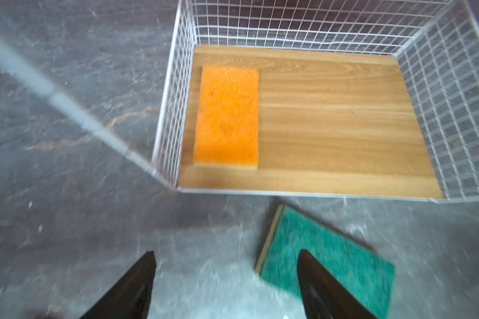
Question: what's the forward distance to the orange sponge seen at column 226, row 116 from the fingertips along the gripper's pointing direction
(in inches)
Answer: 5.3

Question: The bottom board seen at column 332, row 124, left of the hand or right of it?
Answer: right

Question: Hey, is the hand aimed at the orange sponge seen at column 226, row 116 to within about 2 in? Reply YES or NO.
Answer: YES

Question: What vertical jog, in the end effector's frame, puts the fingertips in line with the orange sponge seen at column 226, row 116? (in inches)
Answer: up: 1.5

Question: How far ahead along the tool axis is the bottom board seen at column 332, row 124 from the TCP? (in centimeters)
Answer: 15.2

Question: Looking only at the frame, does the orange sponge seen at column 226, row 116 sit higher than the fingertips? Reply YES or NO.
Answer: YES

